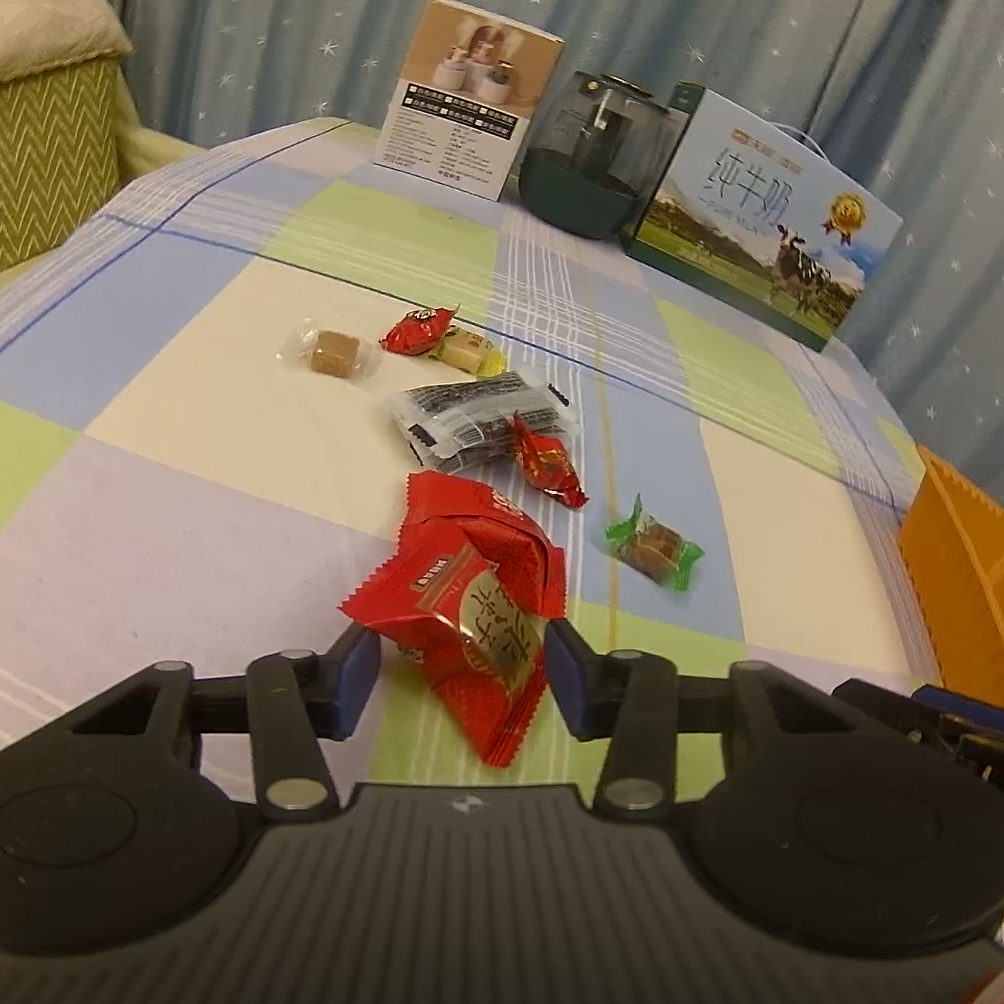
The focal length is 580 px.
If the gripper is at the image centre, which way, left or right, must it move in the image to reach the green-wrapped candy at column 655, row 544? right
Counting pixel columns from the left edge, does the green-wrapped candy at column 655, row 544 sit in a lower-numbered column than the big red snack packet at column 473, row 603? no
